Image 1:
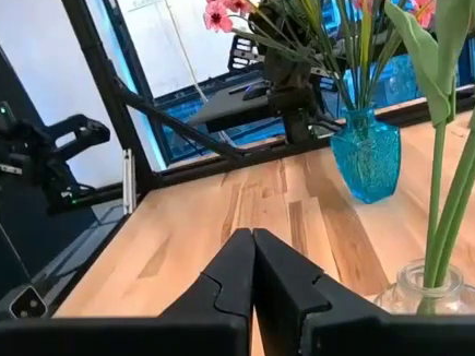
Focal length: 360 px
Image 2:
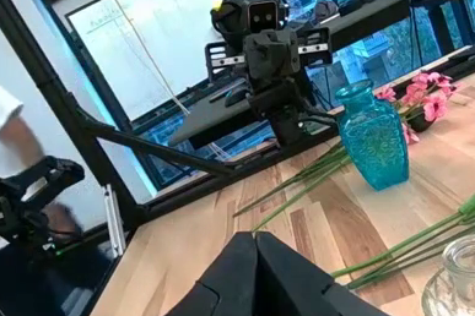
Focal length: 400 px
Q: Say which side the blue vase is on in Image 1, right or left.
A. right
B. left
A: A. right
